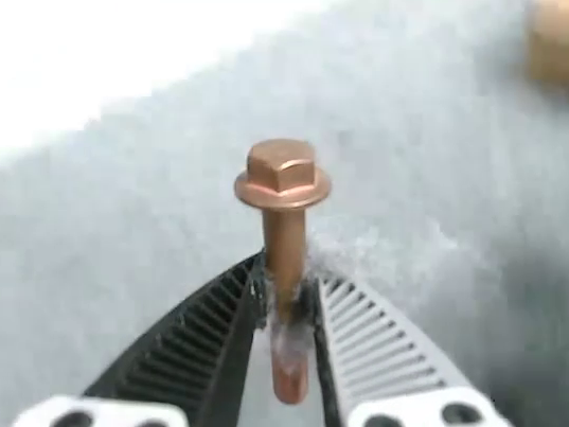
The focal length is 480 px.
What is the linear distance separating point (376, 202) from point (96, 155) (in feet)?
0.70

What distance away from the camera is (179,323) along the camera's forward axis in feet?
0.35

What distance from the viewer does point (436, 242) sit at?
0.716 feet

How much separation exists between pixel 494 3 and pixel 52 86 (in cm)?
34.8

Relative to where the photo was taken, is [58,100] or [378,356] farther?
[58,100]

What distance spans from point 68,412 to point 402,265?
0.17m

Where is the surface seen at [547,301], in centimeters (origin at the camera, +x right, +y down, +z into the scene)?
(10.3, 3.4, 18.8)

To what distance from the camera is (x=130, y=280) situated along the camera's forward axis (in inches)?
10.12

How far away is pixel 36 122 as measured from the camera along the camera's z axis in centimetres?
40.8

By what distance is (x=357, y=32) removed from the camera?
35.2cm

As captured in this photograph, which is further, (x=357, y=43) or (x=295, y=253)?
(x=357, y=43)

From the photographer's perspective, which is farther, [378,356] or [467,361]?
[467,361]

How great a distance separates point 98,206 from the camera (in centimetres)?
30.8

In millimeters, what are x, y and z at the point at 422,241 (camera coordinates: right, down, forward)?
(64, 13, 221)

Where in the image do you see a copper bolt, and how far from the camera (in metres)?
(284,182), 0.102 metres

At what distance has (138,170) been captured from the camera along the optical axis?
321mm

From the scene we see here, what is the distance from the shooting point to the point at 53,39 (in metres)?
0.38

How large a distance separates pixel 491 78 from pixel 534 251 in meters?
0.12
